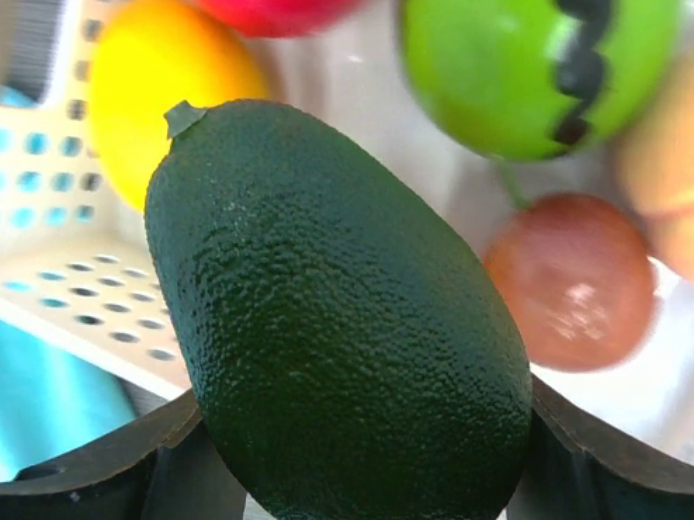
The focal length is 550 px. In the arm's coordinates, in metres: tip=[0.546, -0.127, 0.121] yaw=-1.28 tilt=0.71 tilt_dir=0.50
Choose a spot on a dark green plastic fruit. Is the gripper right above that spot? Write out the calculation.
Dark green plastic fruit: pixel (350, 340)
Spot straight below the gripper: (372, 371)
Offset right in the image: about 0.008 m (as if seen from straight overhead; perspective puts the point's pixel left of the landing spot)
Offset up in the image: about 0.025 m
Image right, in the arm's axes = (cos(yaw), sin(yaw)) = (cos(-1.28), sin(-1.28)) = (0.287, -0.958)
Image up, in the arm's axes = (-sin(yaw), cos(yaw)) = (0.958, 0.287)
Move = offset right * image right + offset up * image up = 0.008 * (0.287, -0.958) + 0.025 * (0.958, 0.287) = (0.026, 0.000) m
Goal = tip + move = (0.546, -0.127) + (0.026, 0.000) = (0.572, -0.127) m
Distance to move = sqrt(0.026^2 + 0.000^2) = 0.026 m
Lined up (within 0.02 m)? 0.026 >= 0.02, so no
